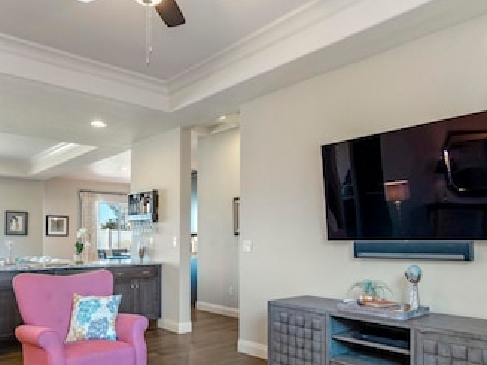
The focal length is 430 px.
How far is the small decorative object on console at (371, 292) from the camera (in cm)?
317.4
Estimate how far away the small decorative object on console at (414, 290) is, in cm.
285.5
